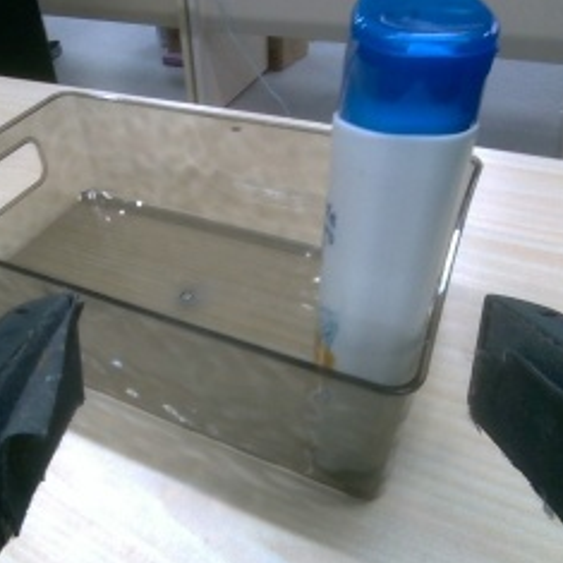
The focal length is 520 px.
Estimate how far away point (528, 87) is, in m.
1.90
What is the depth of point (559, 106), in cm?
176.2
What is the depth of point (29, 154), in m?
0.44
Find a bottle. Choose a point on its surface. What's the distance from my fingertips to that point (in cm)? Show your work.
Where the fingertips would meet: pixel (267, 315), depth: about 11.2 cm
Bottle: pixel (422, 44), depth: about 10.7 cm
Ahead = object depth - fingertip depth = 10.7 - 11.2 = -0.5 cm
Right of the fingertips: about 3.2 cm
Down from the fingertips: about -5.6 cm
Straight-line distance = sqrt(ahead^2 + right^2 + down^2) = sqrt((-0.5)^2 + 3.2^2 + (-5.6)^2) = 6.5 cm
